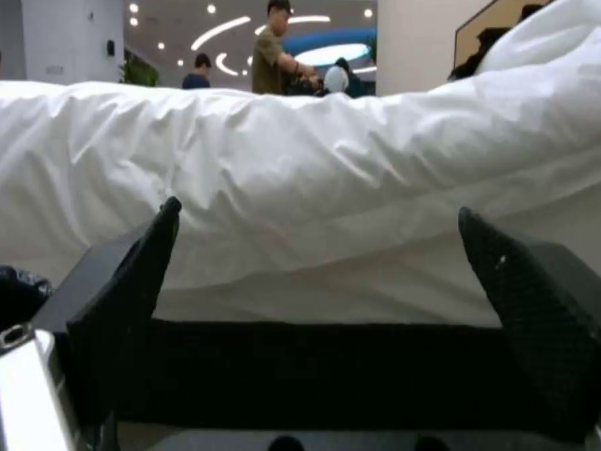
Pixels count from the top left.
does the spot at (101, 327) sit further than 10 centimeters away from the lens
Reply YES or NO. NO
